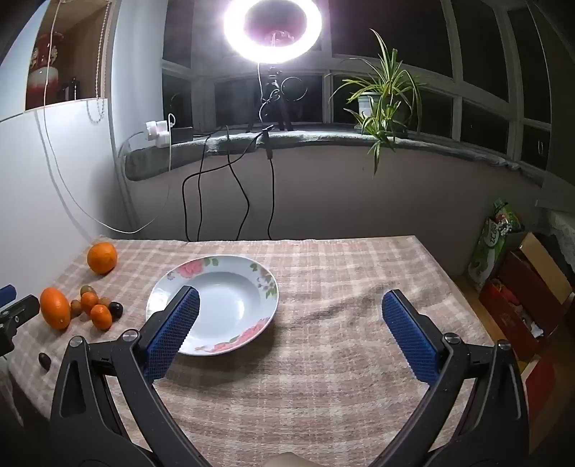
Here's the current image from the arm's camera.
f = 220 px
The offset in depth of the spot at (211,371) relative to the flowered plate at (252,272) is -12.1 centimetres.
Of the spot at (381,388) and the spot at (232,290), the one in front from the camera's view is the spot at (381,388).
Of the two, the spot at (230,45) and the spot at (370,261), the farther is the spot at (230,45).
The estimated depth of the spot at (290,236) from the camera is 58.1 centimetres.
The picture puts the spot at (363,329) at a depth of 23.8 centimetres.
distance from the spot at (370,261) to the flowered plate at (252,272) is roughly 20.1 centimetres
